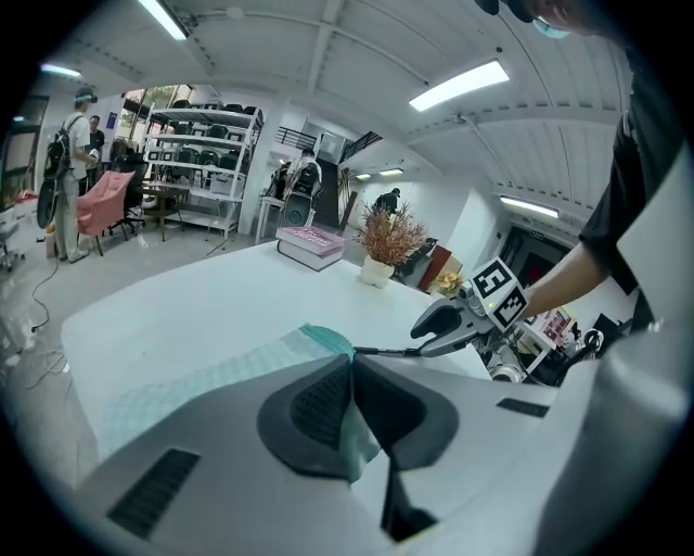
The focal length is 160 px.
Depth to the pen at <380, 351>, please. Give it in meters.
Approximately 0.251 m
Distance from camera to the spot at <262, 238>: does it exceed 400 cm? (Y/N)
N
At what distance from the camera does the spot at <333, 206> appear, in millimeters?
Approximately 5395 mm
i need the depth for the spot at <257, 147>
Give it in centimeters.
Approximately 201.5 cm
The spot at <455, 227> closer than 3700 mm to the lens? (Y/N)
Y
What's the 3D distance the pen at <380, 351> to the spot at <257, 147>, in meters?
Approximately 3.200 m
